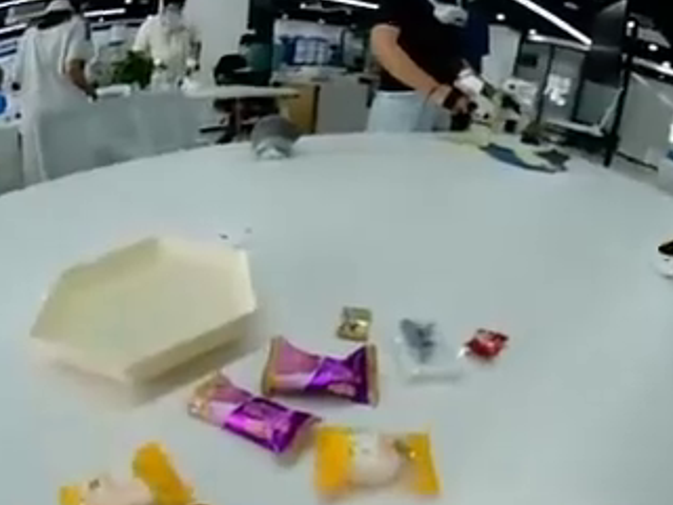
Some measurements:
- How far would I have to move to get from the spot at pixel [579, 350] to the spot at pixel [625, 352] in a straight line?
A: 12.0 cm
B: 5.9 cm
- B: 5.9 cm
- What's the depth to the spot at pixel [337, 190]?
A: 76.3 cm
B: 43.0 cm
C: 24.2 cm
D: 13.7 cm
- A: 76.3 cm
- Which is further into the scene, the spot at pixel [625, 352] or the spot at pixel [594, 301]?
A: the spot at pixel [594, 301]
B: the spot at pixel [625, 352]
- A: the spot at pixel [594, 301]
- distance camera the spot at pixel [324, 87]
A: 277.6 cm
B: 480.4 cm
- B: 480.4 cm
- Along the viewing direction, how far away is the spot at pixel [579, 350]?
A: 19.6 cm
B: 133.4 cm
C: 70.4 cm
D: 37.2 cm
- D: 37.2 cm
